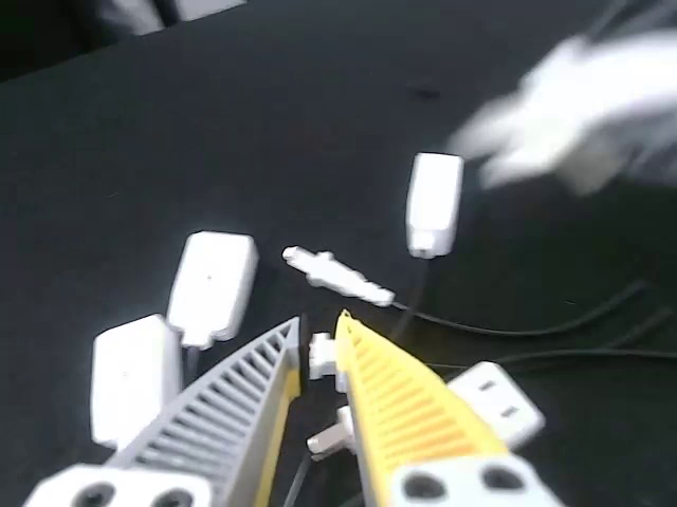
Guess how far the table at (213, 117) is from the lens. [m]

approx. 0.341m

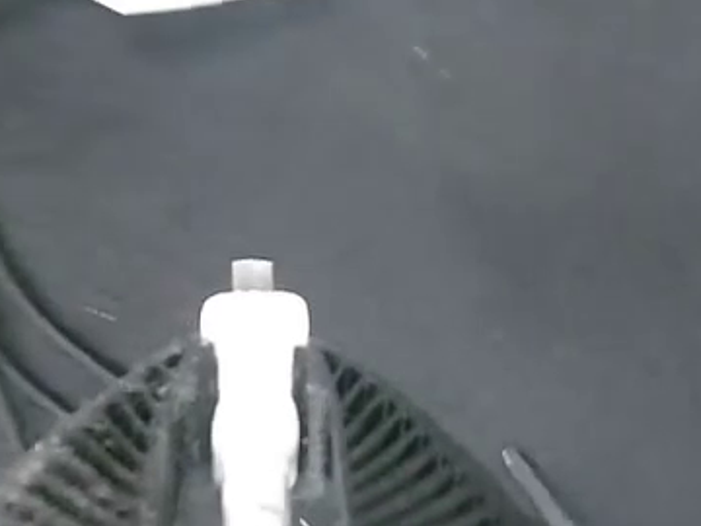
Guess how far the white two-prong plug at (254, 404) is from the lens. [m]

approx. 0.123m

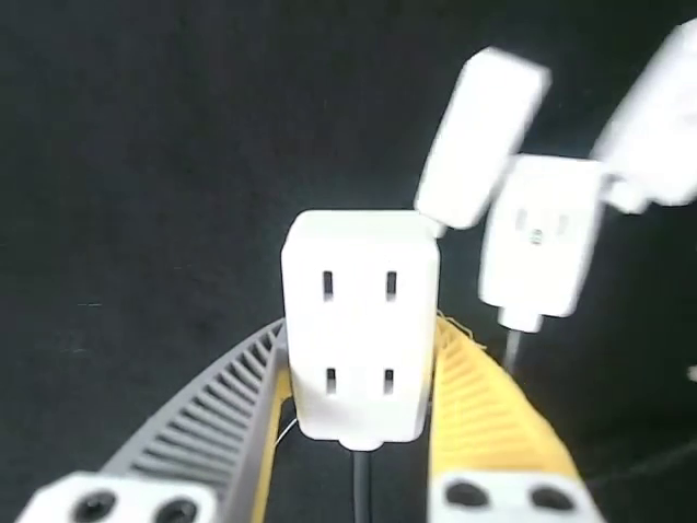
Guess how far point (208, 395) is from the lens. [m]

approx. 0.097m

